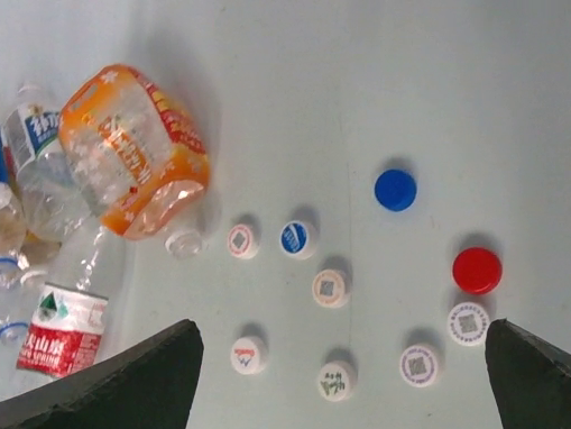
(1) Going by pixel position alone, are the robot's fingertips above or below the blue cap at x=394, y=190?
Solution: below
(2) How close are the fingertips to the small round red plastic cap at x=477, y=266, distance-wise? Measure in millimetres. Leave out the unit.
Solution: 195
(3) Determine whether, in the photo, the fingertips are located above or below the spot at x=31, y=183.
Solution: below
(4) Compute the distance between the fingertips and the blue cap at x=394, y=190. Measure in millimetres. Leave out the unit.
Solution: 223
